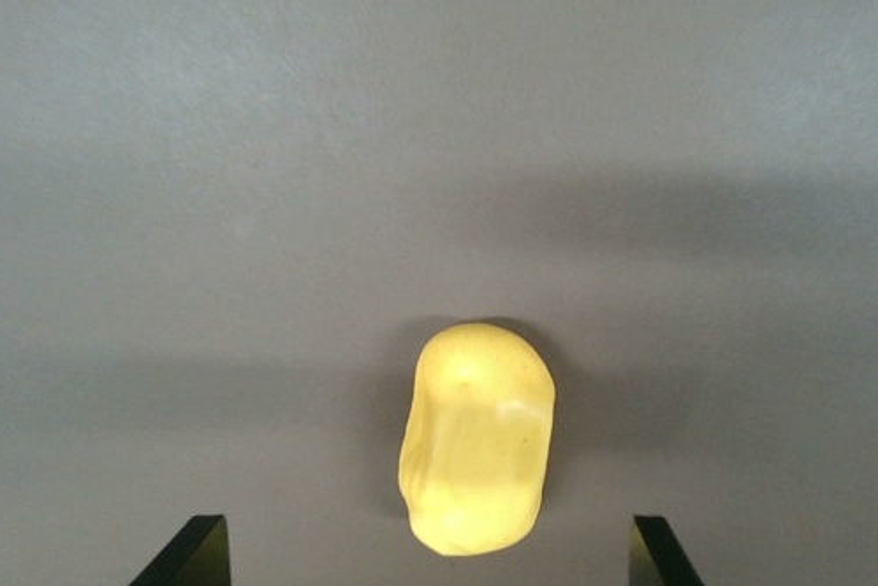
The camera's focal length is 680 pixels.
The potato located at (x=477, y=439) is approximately 2.0 inches in width.
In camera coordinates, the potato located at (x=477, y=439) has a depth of 8.9 inches.
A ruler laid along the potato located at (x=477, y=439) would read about 3.2 inches.
